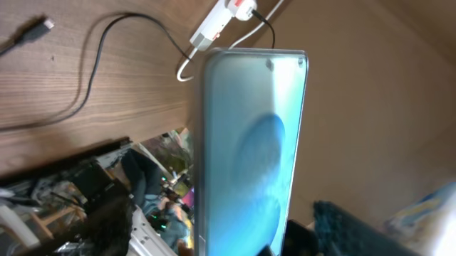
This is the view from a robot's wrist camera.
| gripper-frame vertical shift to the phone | 48 millimeters up |
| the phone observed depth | 84 millimeters |
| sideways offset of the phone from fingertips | 9 millimeters to the right |
